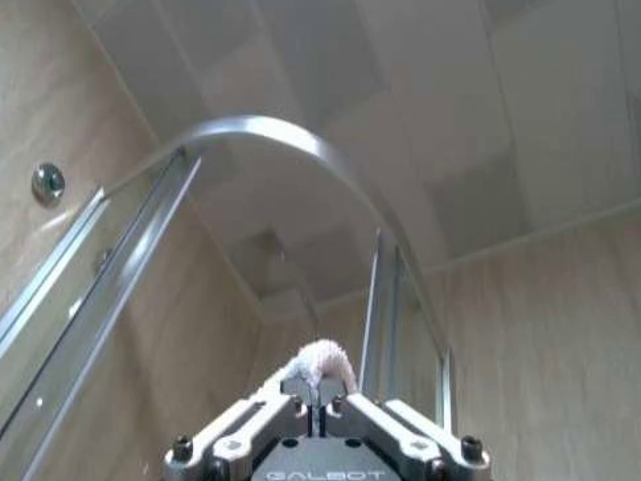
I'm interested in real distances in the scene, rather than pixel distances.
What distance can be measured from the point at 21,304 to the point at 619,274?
5.495ft

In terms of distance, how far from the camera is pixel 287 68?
1437 mm

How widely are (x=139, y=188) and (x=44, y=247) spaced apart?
0.979ft

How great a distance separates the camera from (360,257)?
1750 mm

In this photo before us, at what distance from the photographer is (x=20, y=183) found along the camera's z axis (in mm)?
1171

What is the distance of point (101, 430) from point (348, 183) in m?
0.89

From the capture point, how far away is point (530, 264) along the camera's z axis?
150.5 cm

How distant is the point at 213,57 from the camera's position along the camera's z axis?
1.46 m

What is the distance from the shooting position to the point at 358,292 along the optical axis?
1.82 m

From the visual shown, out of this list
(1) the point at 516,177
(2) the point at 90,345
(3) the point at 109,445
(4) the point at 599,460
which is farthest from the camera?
(1) the point at 516,177

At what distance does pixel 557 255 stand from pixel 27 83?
1721mm

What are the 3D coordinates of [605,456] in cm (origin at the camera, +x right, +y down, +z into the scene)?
(66.5, 38.0, 105.1)

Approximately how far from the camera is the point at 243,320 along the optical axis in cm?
188.9

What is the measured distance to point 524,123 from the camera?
1.38 meters

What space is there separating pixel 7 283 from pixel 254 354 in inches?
39.79

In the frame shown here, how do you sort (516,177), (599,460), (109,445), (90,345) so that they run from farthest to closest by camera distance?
(516,177), (109,445), (599,460), (90,345)

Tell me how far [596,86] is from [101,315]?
4.547 ft

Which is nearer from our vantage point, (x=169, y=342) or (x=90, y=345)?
(x=90, y=345)

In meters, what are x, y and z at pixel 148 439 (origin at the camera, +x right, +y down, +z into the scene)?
(-0.550, 0.478, 1.341)

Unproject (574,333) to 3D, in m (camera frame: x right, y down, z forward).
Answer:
(0.718, 0.199, 1.275)

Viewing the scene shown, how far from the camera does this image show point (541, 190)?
147.5 centimetres

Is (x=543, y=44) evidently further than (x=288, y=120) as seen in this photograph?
No

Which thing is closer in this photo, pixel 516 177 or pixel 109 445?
pixel 109 445
